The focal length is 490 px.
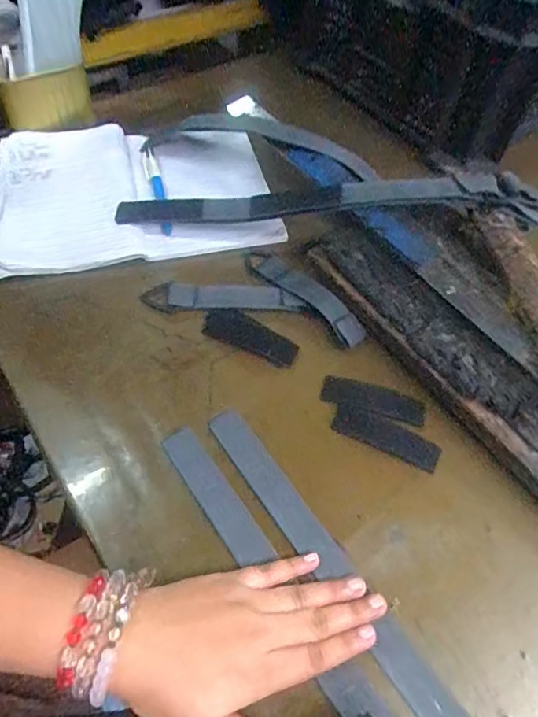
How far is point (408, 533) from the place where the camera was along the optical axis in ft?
1.183

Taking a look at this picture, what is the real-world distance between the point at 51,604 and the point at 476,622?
10.49 inches

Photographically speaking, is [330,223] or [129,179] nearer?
[330,223]

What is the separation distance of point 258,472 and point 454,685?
18.3 centimetres

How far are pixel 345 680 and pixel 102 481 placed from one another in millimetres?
216

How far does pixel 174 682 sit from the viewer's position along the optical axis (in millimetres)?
267

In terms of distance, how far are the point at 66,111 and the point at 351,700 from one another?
0.650 m

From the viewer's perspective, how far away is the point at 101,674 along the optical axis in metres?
0.261

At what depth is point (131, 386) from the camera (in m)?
0.423

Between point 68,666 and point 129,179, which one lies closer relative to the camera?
point 68,666

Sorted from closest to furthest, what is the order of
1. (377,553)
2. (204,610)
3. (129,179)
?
1. (204,610)
2. (377,553)
3. (129,179)

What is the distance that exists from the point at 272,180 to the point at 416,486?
0.335 metres

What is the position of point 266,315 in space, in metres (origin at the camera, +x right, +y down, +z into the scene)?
(-0.003, -0.040, 0.466)

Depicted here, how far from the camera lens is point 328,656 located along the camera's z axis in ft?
0.985

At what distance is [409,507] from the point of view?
1.215 feet

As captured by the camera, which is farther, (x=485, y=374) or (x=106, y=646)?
(x=485, y=374)

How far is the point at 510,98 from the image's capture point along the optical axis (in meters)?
0.515

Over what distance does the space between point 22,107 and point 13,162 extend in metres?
0.070

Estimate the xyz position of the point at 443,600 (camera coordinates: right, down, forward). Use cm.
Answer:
(11.8, 16.4, 33.7)

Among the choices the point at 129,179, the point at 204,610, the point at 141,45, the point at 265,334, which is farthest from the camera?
the point at 141,45

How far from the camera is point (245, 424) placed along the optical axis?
0.403 meters

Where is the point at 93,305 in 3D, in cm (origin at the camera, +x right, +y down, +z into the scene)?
(-16.7, -5.0, 46.9)

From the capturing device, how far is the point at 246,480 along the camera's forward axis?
0.376m
